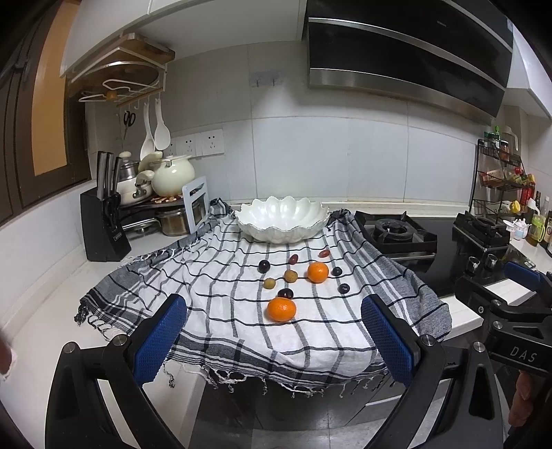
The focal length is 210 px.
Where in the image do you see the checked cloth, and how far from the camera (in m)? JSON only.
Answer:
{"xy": [241, 276], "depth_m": 0.454}

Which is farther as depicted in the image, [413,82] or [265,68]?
[265,68]

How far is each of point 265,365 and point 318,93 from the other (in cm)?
77.1

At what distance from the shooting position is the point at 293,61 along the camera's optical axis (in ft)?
1.809

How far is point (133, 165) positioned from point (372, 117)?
2.858 ft

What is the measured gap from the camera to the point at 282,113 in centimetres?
64.3

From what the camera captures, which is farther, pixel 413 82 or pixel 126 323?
pixel 413 82

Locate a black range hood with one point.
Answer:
(406, 59)

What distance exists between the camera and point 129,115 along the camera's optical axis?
0.549 metres

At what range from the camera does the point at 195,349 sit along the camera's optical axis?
0.895 ft

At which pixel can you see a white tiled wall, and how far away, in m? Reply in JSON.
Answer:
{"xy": [345, 155], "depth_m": 0.692}

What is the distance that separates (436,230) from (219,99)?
2.934 feet

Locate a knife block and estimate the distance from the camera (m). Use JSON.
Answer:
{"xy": [104, 228], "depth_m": 0.471}

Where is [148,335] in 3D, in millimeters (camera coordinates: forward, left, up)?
(72, 54, -43)

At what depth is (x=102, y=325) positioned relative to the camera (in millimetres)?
295

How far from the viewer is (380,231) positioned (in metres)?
0.511

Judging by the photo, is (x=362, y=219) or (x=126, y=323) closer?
(x=126, y=323)

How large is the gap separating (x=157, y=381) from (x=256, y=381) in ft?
0.547

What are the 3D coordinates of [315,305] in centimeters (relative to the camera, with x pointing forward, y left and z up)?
(36.1, -7.6, -12.8)

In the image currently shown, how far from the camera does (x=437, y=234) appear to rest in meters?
0.560

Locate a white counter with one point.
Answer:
[57,322]

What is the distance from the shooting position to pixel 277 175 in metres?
0.744
